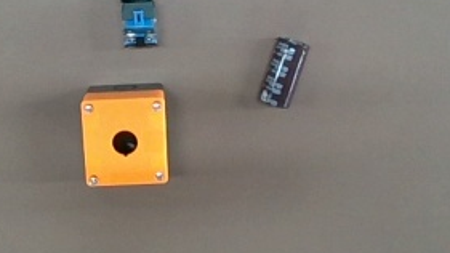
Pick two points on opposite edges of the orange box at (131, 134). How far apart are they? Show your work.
Physical size ≈ 7.0 cm
Endpoints: (83, 137), (165, 133)
Apparent size = √((165 − 83)² + (137 − 133)²) = 82 px
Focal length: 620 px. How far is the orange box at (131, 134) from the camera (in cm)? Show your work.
Distance = focal length × physical size / apparent size = 620 × 7.0 / 82 = 52.9 cm
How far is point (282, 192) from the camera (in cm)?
61.4
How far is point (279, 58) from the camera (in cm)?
56.5
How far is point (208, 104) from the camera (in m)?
0.592
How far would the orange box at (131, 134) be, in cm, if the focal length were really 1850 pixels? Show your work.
Distance = focal length × physical size / apparent size = 1850 × 7.0 / 82 = 157.9 cm
